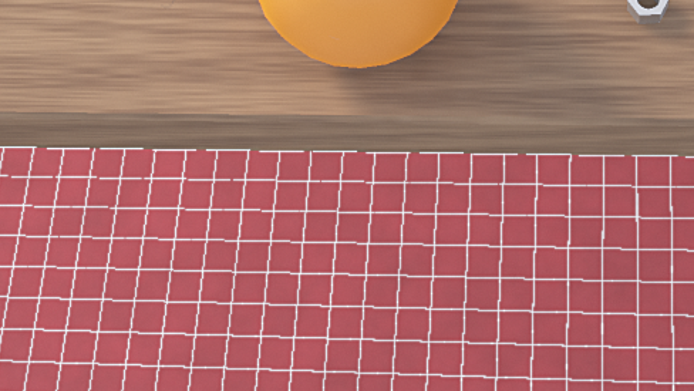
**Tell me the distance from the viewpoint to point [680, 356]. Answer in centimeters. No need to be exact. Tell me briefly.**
Roughly 133 cm from the viewpoint.

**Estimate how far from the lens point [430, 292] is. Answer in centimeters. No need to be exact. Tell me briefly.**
Close to 139 cm.

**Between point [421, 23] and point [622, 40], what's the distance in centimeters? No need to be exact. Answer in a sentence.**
They're about 8 cm apart.

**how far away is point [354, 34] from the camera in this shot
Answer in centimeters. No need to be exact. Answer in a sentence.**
Its depth is about 45 cm.

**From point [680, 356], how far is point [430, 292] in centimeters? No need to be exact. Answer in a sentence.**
The distance is about 26 cm.

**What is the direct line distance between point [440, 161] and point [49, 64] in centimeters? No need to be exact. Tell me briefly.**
About 96 cm, straight-line.

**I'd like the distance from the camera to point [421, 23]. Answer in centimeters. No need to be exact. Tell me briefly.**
Estimated at 45 cm.

